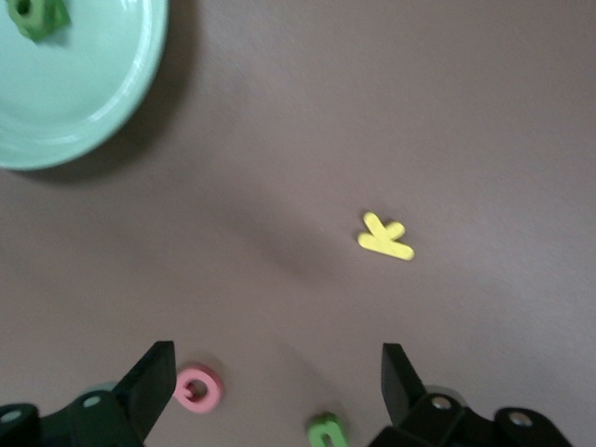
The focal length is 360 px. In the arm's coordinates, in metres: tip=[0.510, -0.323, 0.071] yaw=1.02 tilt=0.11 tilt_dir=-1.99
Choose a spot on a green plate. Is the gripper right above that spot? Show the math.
Green plate: pixel (71, 88)
Going straight down, the gripper lands at: (298, 308)
Gap right in the image ≈ -0.145 m
Gap up in the image ≈ 0.149 m
Image right, in the arm's axes = (cos(yaw), sin(yaw)) = (cos(1.02), sin(1.02)) = (0.523, 0.852)
Image up, in the arm's axes = (-sin(yaw), cos(yaw)) = (-0.852, 0.523)
Move = gap right · image right + gap up · image up = -0.145 · (0.523, 0.852) + 0.149 · (-0.852, 0.523) = (-0.203, -0.046) m
Goal = tip + move = (0.510, -0.323) + (-0.203, -0.046) = (0.307, -0.369) m
Length of the move = √((-0.203)² + (-0.046)²) = 0.208 m
Lined up (within 0.02 m)? 0.208 ≥ 0.02, so no
